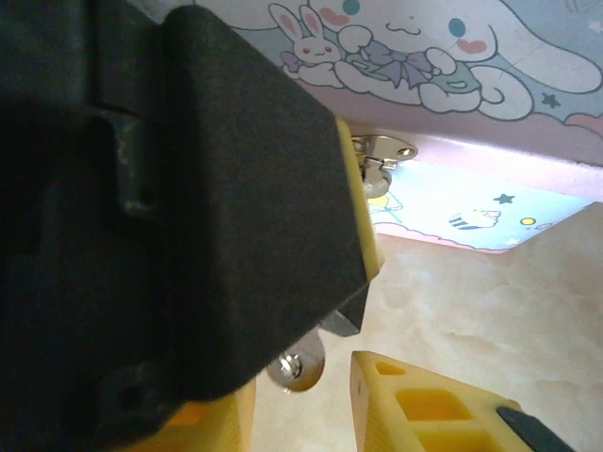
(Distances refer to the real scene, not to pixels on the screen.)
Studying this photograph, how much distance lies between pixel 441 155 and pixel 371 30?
0.045 m

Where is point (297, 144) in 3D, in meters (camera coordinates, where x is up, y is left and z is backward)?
(0.015, 0.001, -0.066)

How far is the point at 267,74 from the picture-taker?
0.216 feet

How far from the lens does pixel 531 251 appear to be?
174 millimetres

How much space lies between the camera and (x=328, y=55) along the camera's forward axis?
0.109 m

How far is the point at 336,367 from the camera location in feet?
0.478

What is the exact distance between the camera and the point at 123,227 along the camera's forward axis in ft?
0.152

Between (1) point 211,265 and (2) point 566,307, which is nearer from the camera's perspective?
(1) point 211,265

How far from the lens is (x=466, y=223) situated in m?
0.151

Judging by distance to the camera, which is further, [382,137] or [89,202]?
[382,137]

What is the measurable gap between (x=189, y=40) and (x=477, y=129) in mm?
81

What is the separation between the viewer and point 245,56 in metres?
0.063

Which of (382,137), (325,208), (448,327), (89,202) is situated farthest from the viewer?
(448,327)

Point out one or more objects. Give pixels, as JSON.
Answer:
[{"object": "key", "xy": [297, 364]}]

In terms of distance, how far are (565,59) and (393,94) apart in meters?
0.060

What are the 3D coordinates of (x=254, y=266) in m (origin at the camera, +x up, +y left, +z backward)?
(-0.005, 0.006, -0.051)

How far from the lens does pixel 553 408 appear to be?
0.148 m

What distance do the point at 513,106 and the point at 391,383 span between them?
0.087 meters
